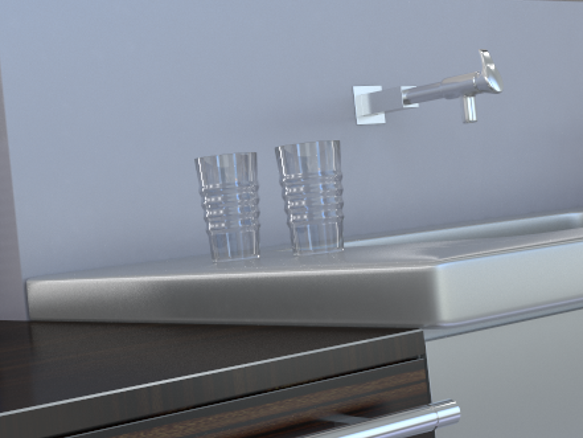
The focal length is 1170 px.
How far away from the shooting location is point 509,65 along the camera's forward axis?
7.03 feet

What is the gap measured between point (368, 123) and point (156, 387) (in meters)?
1.17

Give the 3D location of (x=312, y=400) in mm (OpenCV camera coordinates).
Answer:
(15, 135, 883)

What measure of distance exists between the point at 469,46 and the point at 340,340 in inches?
49.0

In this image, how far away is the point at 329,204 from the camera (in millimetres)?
1239

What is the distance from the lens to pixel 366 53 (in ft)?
6.30

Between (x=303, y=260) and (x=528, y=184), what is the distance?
1083mm

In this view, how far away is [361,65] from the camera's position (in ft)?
6.27

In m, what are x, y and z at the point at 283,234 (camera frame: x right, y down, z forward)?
(-0.01, 0.02, 1.78)

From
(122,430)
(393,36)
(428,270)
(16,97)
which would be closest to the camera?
(122,430)

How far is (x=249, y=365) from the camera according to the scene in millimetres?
845

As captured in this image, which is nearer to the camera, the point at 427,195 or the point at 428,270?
the point at 428,270

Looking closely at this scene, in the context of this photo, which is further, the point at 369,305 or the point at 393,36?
the point at 393,36

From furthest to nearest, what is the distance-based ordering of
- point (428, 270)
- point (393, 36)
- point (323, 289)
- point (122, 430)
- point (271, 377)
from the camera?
1. point (393, 36)
2. point (323, 289)
3. point (428, 270)
4. point (271, 377)
5. point (122, 430)

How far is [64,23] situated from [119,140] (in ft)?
0.58

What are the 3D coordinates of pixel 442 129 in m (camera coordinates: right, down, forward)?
(0.26, -0.15, 2.02)

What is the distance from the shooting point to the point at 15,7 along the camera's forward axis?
4.98ft

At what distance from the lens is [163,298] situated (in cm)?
125

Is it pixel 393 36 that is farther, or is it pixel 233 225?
pixel 393 36

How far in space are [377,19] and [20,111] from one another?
0.68 meters

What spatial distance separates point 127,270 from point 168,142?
34 centimetres

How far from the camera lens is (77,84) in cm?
157

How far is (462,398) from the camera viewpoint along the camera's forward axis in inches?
38.8
